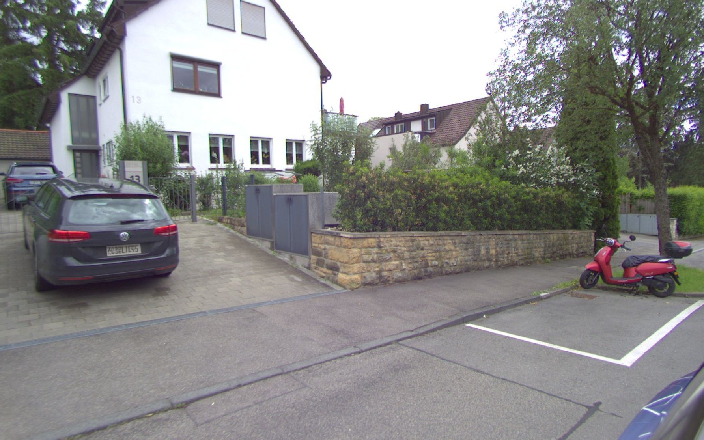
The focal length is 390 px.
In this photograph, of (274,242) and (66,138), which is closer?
(274,242)

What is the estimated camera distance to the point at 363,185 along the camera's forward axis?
710cm

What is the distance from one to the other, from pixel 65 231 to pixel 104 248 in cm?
47

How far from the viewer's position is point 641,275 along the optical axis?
7941 millimetres

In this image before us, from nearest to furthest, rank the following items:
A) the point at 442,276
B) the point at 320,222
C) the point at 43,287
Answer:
the point at 43,287 → the point at 320,222 → the point at 442,276

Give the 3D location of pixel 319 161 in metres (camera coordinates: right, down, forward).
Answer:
(-0.80, -1.37, 9.50)

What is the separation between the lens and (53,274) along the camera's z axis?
4.73 m

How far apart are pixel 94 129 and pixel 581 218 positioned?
870 inches

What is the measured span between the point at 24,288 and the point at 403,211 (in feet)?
21.1

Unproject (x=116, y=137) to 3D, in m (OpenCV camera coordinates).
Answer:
(-7.18, -2.45, 11.74)

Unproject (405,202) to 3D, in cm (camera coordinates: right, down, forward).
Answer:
(106, -34, 786)

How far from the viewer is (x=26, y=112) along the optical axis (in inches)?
1053

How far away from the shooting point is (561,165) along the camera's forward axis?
14626 millimetres

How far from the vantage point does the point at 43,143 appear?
25.1 m

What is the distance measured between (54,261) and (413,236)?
5809 millimetres

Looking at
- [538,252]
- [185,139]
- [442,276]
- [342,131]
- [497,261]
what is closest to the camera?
[442,276]

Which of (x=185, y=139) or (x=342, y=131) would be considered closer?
(x=342, y=131)

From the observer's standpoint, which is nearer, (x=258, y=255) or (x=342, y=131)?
(x=258, y=255)

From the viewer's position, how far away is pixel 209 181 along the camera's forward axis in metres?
13.6

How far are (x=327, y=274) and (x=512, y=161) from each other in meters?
12.6

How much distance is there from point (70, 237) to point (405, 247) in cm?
540

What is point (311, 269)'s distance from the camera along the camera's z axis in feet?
25.2

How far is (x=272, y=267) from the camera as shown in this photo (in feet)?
24.8
